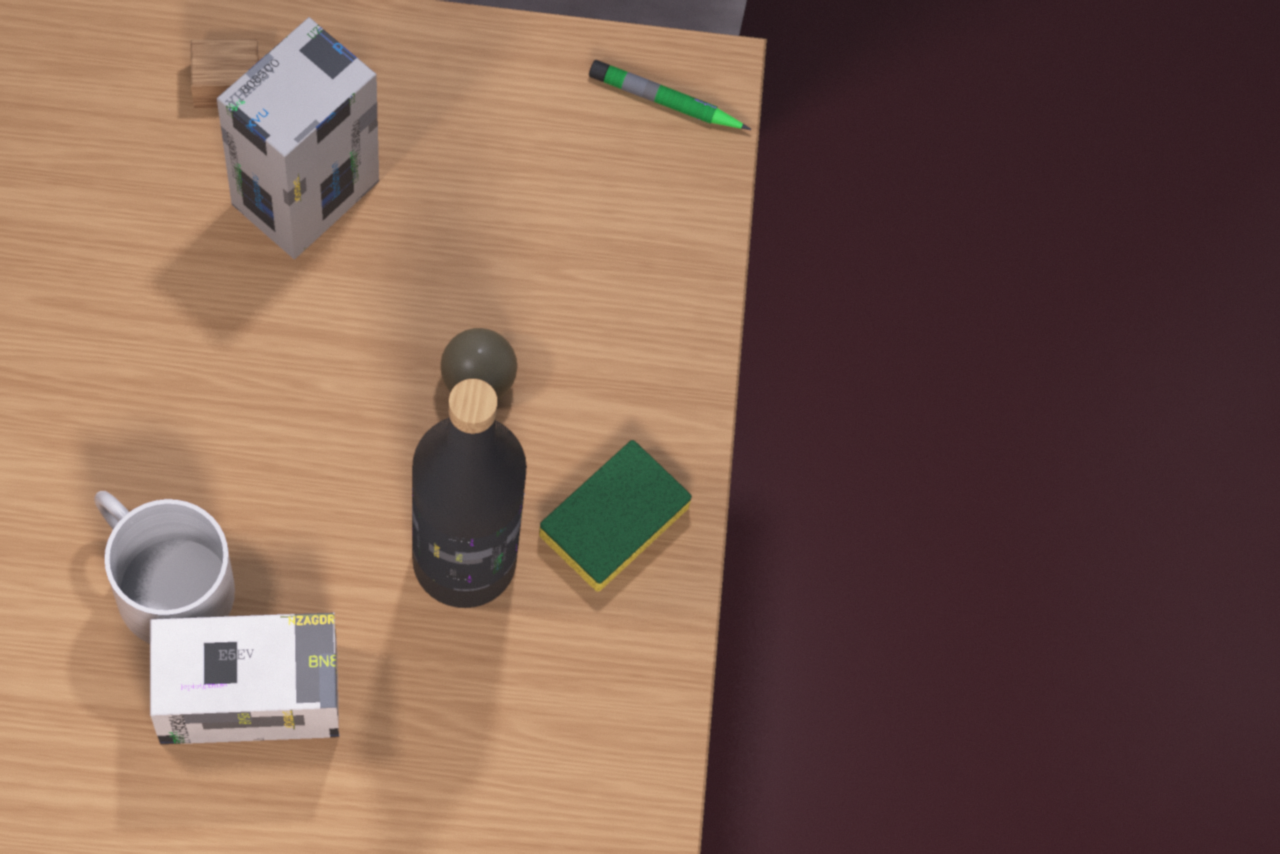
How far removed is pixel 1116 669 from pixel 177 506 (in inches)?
48.06

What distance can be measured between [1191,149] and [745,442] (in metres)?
0.62

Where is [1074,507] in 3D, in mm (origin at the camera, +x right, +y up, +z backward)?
(457, -85, -2834)

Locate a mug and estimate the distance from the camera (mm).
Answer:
(165, 562), 1938 mm

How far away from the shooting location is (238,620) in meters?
1.85

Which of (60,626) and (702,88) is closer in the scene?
(60,626)

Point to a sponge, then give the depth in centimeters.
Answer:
(615, 515), 195.6 centimeters

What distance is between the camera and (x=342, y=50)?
1.92 m

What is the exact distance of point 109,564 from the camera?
1856 millimetres

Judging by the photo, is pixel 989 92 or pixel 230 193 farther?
pixel 989 92

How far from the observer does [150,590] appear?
192.9 cm

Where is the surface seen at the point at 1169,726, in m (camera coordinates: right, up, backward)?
(0.541, -0.306, -2.753)

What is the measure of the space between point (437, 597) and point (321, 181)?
31.6 centimetres

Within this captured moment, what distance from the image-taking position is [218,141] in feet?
6.79

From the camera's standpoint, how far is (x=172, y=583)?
1.93 metres

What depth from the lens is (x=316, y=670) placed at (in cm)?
184.2

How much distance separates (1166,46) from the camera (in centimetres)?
305.3

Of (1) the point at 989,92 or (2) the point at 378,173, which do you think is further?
(1) the point at 989,92

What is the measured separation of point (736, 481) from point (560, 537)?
2.898ft
